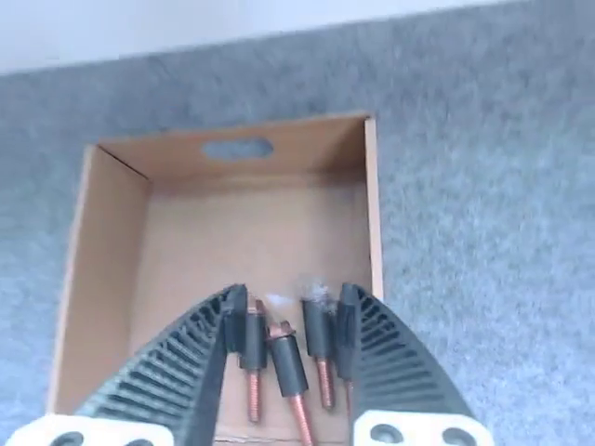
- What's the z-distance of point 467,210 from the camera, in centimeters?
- approximately 27.6 centimeters
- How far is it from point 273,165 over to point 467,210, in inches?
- approximately 5.3 inches
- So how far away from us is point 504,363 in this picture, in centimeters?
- approximately 24.7 centimeters
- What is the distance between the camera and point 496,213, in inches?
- approximately 10.7 inches
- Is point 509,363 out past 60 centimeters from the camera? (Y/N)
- N
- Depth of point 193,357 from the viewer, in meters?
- approximately 0.096 meters
